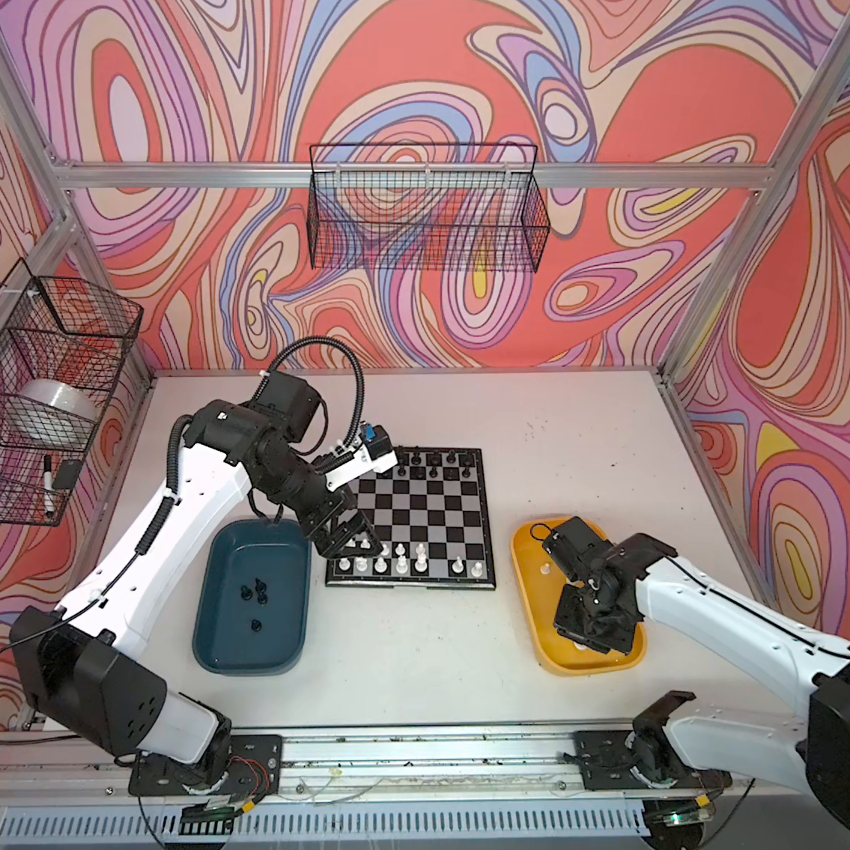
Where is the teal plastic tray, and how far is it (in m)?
(251, 615), 0.887 m
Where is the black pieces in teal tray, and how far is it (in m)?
(259, 593), 0.890 m
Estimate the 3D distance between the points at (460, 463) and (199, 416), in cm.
63.1
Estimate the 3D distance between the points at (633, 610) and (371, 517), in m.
0.481
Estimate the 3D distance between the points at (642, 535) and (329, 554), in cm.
36.5
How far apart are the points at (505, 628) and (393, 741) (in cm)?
23.9
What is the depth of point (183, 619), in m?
0.818
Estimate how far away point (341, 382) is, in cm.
127.3
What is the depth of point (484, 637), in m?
0.868
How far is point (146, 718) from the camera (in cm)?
46.1
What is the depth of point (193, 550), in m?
0.486
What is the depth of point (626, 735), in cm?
77.2
